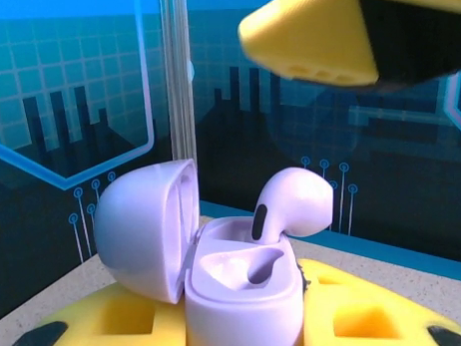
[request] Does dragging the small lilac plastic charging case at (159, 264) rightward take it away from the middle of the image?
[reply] No.
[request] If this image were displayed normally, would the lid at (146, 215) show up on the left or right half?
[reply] Left.
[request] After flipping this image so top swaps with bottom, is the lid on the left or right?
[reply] Left.
